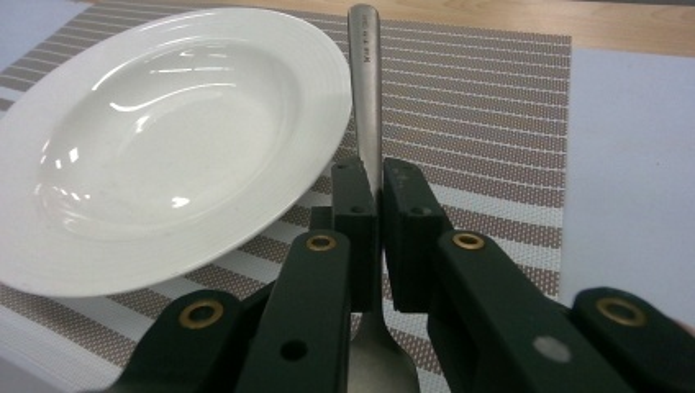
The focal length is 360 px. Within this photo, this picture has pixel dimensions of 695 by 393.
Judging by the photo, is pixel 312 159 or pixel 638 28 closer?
pixel 312 159

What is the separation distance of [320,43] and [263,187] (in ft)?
0.35

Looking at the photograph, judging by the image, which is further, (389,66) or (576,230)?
(389,66)

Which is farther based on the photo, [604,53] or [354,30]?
[604,53]

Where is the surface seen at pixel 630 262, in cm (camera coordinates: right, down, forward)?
(12.6, 3.0, 15.8)

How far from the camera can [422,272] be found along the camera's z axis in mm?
75

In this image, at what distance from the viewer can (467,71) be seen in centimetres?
24.4

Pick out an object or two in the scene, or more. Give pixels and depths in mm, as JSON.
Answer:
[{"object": "metal spoon", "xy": [366, 90], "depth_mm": 123}, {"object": "striped placemat", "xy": [482, 140], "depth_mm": 208}, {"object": "white plate", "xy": [154, 140], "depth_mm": 234}]

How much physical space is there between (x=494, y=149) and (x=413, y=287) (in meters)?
0.15

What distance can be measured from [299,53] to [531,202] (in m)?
0.16

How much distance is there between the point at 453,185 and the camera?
7.57 inches

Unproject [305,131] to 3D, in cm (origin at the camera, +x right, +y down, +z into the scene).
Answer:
(-2.2, -3.4, 18.7)

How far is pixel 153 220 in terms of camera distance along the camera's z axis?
0.19 meters

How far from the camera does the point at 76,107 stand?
22.8cm

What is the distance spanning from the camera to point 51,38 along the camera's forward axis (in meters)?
0.34

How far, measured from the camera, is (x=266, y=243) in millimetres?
186

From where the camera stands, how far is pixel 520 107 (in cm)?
21.9

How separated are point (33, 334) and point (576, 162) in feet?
0.95
